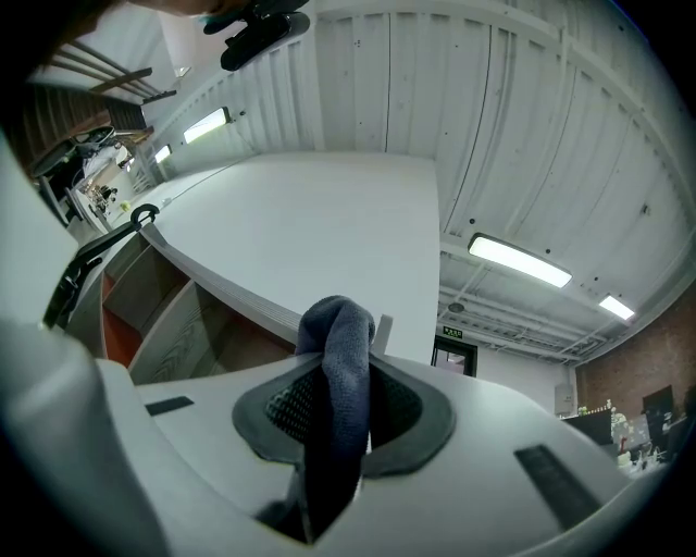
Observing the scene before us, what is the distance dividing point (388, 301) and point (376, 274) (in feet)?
0.224

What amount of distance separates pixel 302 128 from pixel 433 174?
52.64 inches

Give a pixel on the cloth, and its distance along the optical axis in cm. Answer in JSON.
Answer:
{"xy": [334, 392], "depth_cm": 7.1}

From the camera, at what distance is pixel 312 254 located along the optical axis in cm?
39.0

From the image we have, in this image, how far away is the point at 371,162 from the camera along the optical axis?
96.8 centimetres

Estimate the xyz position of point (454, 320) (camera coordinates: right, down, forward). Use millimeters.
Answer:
(1791, 784, 2464)

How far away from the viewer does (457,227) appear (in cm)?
147.8

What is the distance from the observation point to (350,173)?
31.53 inches

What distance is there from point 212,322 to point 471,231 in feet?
6.501

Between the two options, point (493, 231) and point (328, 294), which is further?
point (493, 231)

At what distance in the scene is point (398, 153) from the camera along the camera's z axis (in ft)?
3.968

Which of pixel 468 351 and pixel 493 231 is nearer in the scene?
pixel 493 231

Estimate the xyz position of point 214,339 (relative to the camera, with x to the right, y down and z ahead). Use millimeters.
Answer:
(-231, 114, 227)

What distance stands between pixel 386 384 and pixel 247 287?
35.2 centimetres

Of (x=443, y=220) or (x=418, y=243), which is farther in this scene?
(x=443, y=220)

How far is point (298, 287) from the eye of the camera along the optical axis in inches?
12.87

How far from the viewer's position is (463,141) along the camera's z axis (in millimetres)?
937

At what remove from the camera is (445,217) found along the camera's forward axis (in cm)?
145.8
